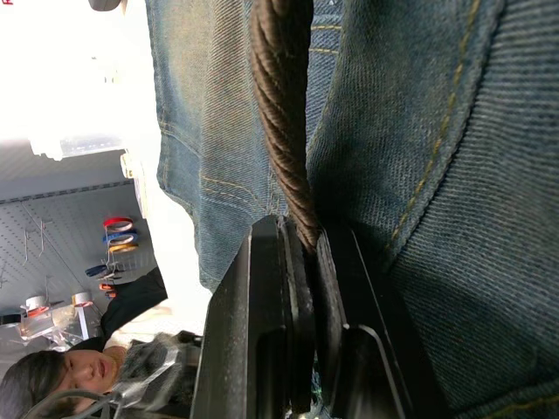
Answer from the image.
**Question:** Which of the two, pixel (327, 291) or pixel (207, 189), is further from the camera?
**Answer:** pixel (207, 189)

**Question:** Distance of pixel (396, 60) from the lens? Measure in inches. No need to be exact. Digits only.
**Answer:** 3

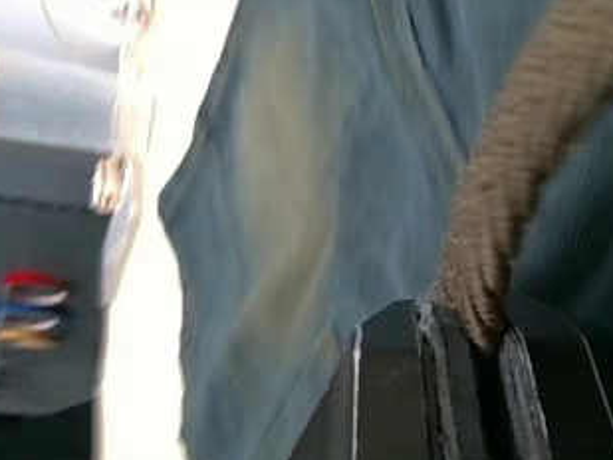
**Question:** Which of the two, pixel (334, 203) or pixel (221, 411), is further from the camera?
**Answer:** pixel (221, 411)

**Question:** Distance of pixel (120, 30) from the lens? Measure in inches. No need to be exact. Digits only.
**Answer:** 32

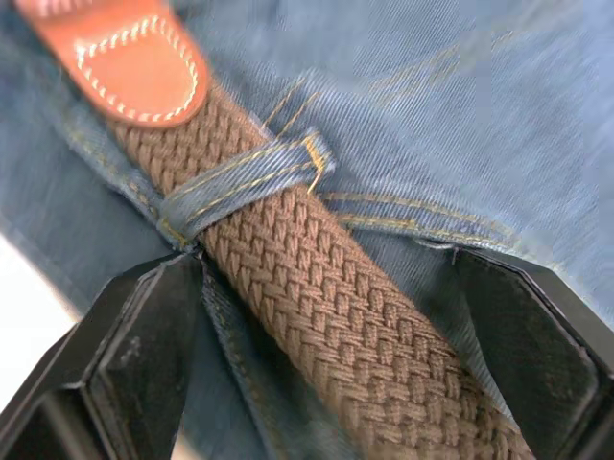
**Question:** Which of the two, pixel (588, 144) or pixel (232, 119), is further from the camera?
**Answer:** pixel (588, 144)

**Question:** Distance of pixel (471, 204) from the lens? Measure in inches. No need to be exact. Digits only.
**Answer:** 4

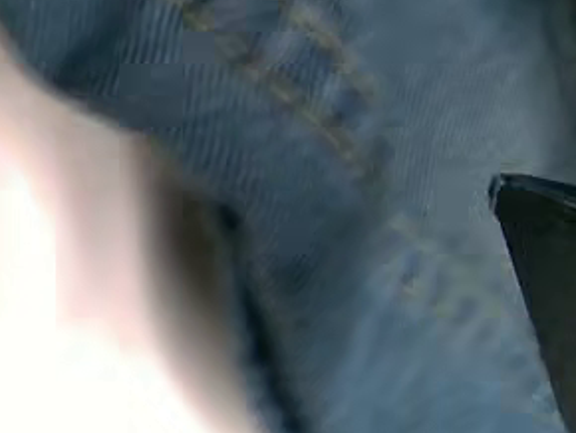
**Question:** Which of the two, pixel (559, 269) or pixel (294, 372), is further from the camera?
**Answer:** pixel (294, 372)

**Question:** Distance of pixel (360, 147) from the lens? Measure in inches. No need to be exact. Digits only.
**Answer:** 4

